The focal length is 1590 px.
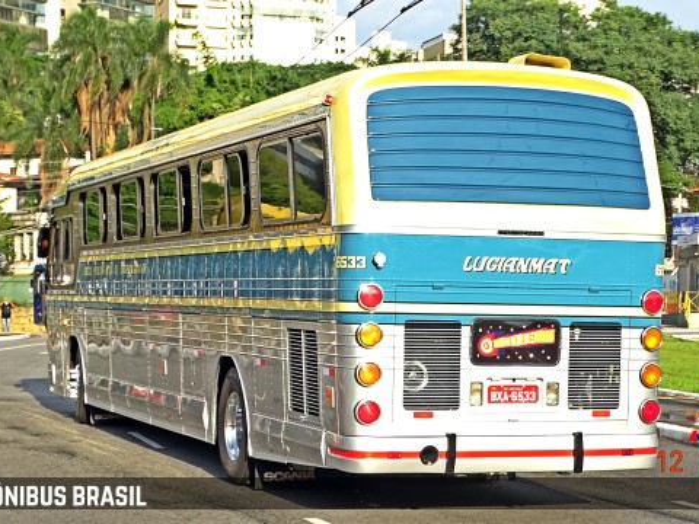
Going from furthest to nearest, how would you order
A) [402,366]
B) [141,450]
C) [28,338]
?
[28,338], [141,450], [402,366]

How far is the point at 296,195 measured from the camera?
42.7 feet

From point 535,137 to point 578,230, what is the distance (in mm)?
823

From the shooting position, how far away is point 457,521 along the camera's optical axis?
12.2 m

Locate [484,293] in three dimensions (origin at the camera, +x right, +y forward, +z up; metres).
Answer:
(1.04, 12.19, -0.24)

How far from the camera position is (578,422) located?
12347mm

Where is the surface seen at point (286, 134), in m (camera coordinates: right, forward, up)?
(-0.53, 13.35, 1.07)

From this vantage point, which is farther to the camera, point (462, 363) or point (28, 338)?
point (28, 338)

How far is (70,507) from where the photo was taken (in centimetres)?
1303

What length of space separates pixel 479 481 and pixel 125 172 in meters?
6.43

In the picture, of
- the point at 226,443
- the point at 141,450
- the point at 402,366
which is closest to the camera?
the point at 402,366

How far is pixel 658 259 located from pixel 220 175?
4.38 metres

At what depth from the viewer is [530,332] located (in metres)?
12.3

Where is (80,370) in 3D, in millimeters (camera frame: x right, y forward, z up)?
(-3595, 21369, -1452)

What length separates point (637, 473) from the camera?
51.9 ft

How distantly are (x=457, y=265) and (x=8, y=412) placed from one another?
12.0 metres

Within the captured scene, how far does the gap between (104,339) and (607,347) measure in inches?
354

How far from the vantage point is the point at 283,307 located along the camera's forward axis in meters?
13.2

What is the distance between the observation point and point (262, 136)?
45.6 feet

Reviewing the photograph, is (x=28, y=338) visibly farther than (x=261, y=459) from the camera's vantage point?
Yes

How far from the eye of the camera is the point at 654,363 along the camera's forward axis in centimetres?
1270

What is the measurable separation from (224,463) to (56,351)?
8825mm
